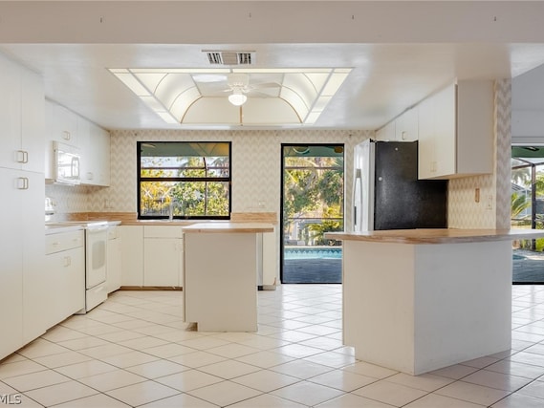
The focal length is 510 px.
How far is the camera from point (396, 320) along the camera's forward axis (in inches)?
128

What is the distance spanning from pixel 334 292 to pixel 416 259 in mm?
3200

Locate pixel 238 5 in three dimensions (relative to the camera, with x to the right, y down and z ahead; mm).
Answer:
(-217, -1289, 3275)

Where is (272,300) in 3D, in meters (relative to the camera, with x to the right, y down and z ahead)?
(0.00, 1.10, 5.76)

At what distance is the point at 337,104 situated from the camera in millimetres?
5191

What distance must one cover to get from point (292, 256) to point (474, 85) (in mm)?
6552

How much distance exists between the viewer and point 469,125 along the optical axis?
14.2ft

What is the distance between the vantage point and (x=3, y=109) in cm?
334

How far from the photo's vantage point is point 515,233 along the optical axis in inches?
139

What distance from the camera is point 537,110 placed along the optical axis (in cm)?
702

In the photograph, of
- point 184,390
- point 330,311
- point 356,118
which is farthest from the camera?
point 356,118

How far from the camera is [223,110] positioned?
6.62 m

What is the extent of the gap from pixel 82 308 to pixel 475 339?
357 cm

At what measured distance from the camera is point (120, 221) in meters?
6.61

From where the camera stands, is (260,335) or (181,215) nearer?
(260,335)

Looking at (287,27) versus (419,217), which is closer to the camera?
(287,27)

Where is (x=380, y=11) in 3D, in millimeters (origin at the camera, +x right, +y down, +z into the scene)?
(703, -1242, 3287)

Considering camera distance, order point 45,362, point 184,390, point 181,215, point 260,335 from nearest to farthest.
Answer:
point 184,390 < point 45,362 < point 260,335 < point 181,215

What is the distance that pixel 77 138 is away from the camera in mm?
5629

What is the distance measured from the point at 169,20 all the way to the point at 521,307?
4579 mm

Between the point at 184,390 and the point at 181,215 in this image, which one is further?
the point at 181,215

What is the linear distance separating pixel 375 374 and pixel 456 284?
31.9 inches

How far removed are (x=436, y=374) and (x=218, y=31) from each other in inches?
102
